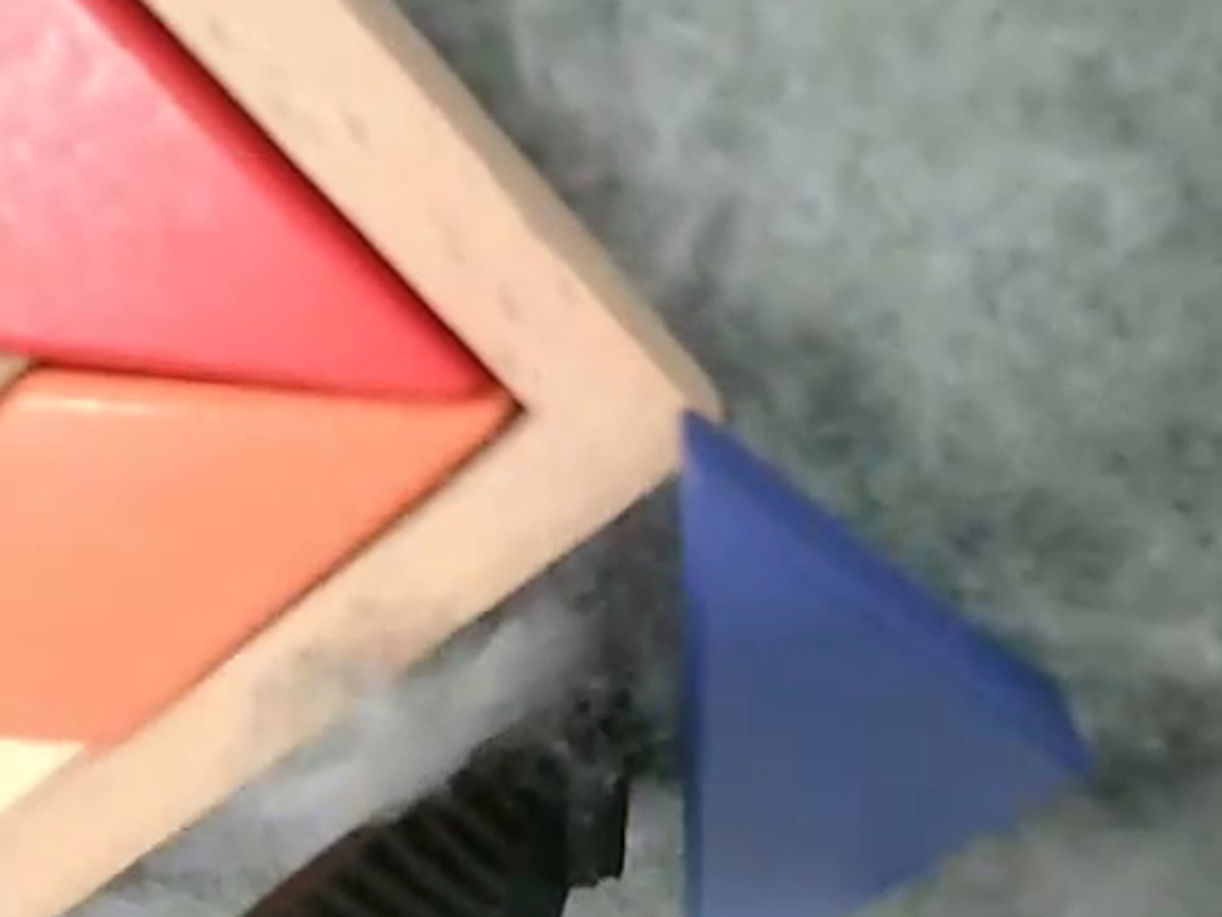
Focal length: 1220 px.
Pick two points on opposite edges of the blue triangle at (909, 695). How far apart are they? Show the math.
Physical size ≈ 3.2 cm
Edge pixels: (681, 702), (1054, 691)
Size in pixels = √((1054 - 681)² + (702 - 691)²) = 373 px
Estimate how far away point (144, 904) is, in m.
0.127
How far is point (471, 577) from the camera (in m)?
0.094
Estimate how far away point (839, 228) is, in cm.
8.9
